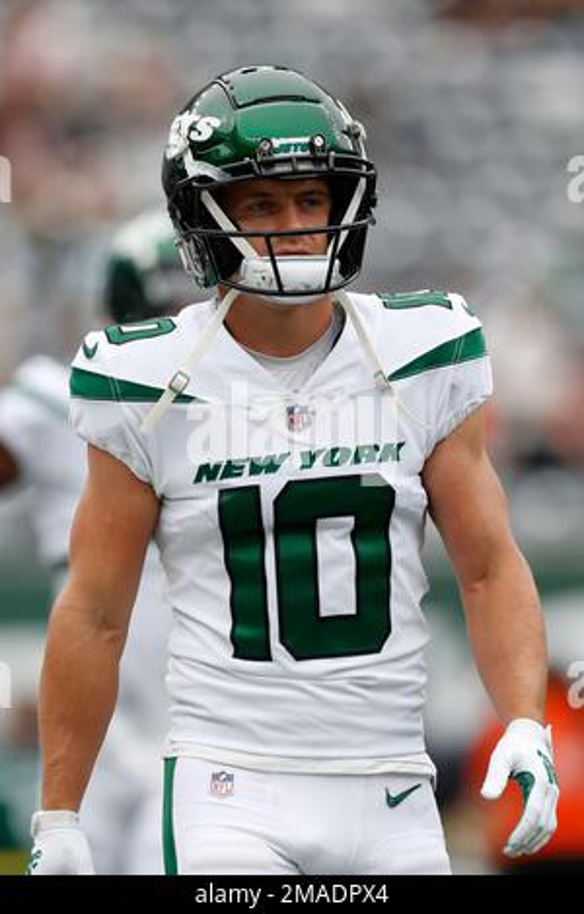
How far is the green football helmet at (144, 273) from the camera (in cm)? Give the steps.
Opposite edges: (152, 211), (152, 318)
Actual size: about 26.4 cm
Size in the image = 318 - 211 = 107 px
Focal length: about 4110 px
Distance = focal length * actual size / size in the image = 4110 * 26.4 / 107 = 1014.1 cm
